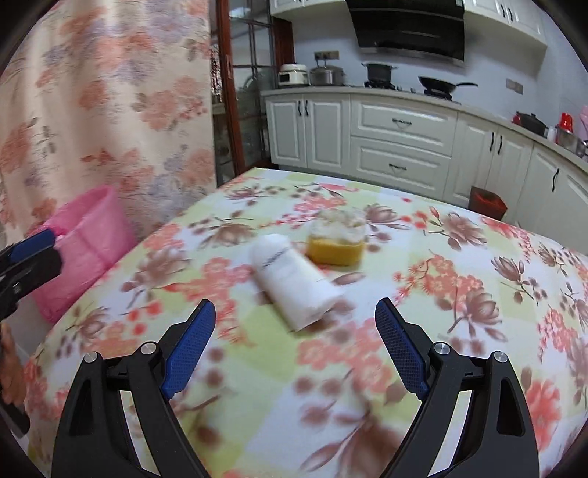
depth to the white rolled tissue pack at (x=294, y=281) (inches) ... 6.6
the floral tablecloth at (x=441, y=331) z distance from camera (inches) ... 5.7
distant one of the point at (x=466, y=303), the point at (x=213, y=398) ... point at (x=466, y=303)
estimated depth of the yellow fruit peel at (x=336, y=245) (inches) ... 8.0
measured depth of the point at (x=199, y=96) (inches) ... 20.0
